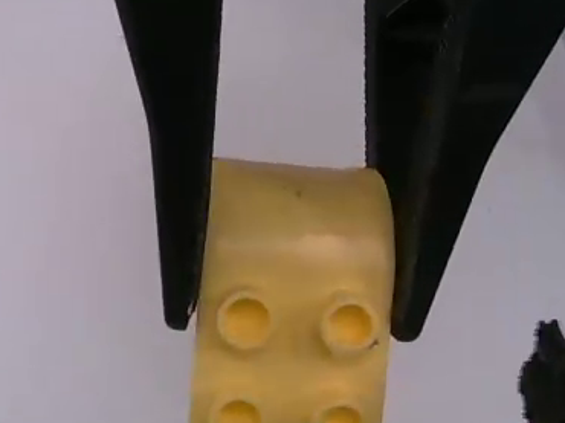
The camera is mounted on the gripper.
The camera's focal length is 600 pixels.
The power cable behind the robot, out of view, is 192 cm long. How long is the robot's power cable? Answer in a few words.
192 cm
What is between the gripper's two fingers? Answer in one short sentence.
A yellow block with round studs is between the two fingers.
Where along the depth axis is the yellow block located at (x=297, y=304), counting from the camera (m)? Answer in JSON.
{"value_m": 0.096}
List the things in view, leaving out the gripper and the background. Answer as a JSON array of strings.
["yellow toy block", "dark object at the right edge"]
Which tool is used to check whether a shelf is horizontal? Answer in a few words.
A spirit level
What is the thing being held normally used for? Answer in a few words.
Building things in play
